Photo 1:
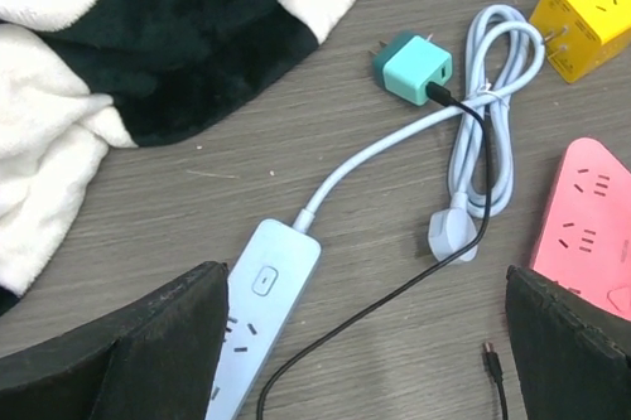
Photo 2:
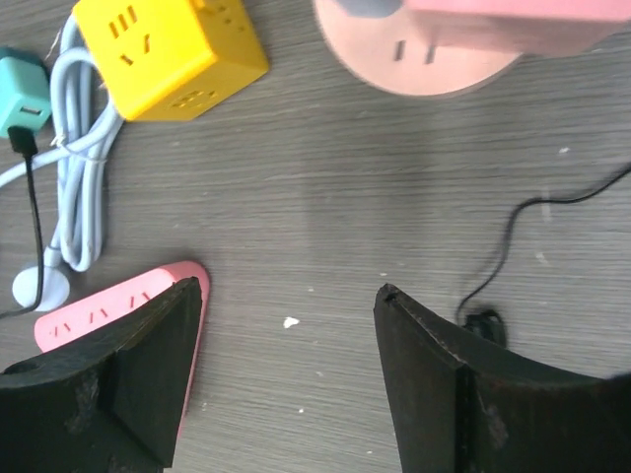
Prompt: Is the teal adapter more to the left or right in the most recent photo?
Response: left

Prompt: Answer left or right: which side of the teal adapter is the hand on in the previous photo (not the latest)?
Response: left

